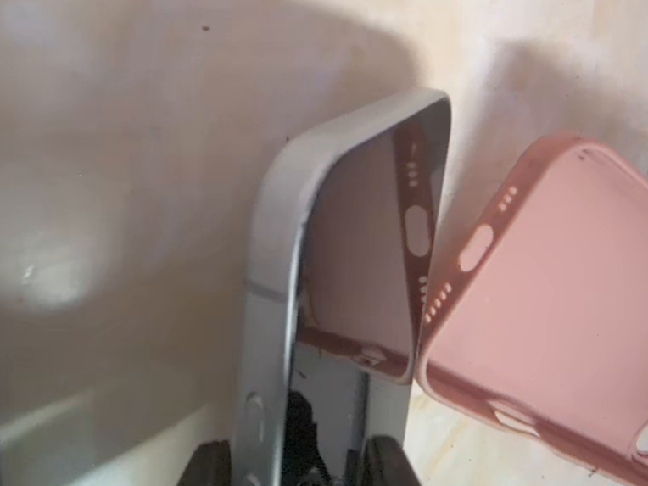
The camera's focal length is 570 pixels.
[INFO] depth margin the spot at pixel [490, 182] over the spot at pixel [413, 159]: 0.048 meters.
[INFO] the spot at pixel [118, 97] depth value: 0.080 meters.
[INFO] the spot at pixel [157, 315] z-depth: 0.099 meters.
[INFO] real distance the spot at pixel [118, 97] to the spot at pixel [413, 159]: 0.061 meters.
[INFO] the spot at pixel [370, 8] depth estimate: 0.108 meters.
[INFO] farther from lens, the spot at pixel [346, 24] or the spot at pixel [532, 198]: The spot at pixel [532, 198].
